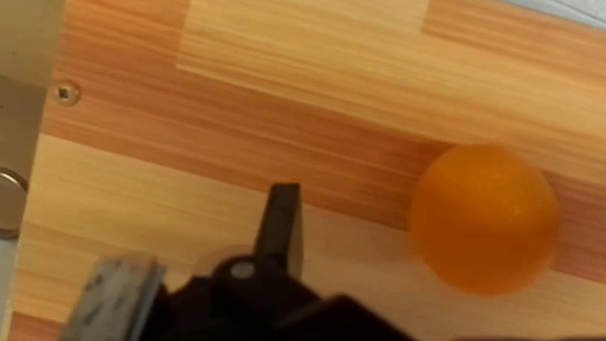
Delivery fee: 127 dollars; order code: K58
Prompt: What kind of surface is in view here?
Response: A wood-grain surface

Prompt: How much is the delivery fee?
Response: 127 dollars

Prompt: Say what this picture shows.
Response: A round orange object sits on a wood-patterned surface, with part of a dark gripper in the foreground.

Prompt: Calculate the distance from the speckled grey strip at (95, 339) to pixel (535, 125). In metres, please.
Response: 0.145 m.

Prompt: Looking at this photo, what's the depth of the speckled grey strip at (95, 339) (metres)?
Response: 0.100 m.

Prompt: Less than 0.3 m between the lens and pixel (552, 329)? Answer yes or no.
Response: Yes.

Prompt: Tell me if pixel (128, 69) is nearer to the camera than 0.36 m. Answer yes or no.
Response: Yes.

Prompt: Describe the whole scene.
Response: The camera looks down at a surface with light and reddish-brown wood-grain strips, where a round orange object rests on the right. Dark gripper parts and a speckled grey piece reach in from the bottom edge. A screw head is visible near the left side, next to a metallic-looking area.

